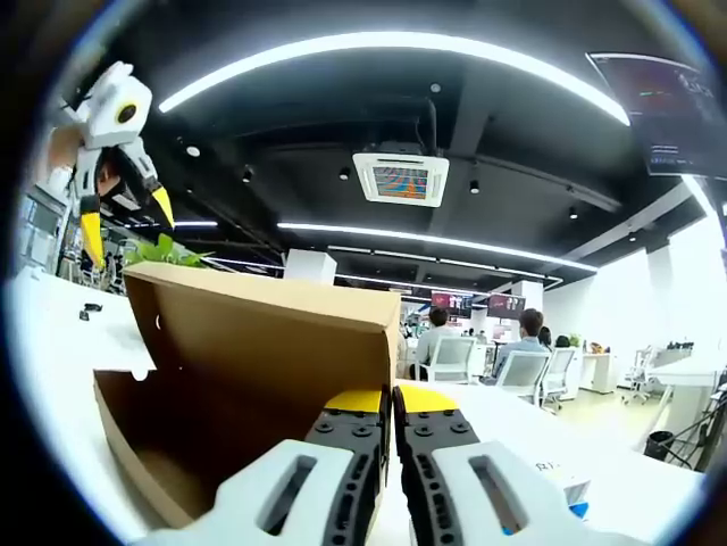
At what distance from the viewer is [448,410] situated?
8.5cm

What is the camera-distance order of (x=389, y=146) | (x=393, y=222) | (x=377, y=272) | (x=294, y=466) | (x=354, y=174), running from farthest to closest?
(x=377, y=272) > (x=393, y=222) > (x=354, y=174) > (x=389, y=146) > (x=294, y=466)

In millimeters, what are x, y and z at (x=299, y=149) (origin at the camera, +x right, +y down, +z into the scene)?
(-955, -1484, 2384)

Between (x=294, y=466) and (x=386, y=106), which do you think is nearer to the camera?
(x=294, y=466)

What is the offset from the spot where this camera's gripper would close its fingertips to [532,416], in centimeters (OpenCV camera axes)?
(39.6, 32.1, 34.4)

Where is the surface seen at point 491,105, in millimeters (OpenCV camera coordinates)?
(1013, -1590, 1618)

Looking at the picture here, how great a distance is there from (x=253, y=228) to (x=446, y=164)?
11.670 feet

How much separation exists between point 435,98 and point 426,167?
0.741 metres

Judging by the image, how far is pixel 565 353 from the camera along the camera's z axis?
205.1cm

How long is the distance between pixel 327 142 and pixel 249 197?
6.261 feet

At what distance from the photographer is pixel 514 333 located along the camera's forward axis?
3.099m

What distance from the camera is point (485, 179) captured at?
257.4 cm

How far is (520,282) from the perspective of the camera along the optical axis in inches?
206.45

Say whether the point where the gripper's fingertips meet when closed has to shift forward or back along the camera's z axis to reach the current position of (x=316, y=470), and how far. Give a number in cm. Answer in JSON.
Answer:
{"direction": "back", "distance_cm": 8.1}

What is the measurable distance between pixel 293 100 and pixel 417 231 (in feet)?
9.506

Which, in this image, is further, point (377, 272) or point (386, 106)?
point (377, 272)

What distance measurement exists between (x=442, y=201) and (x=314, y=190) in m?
1.830

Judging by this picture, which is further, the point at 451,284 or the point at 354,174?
the point at 451,284

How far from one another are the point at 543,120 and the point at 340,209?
3098 mm

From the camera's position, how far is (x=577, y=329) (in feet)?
12.157

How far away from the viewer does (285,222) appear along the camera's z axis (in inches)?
162.22

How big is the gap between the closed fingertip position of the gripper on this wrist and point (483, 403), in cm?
67.2

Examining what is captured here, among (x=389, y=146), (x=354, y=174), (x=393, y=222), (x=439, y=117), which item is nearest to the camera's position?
(x=439, y=117)

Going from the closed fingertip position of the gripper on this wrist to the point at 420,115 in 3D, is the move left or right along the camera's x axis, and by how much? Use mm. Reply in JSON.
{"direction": "right", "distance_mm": 363}

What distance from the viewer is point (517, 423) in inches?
17.24

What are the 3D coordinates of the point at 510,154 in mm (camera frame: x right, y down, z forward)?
(1423, -1360, 2114)

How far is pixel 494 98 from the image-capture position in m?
1.533
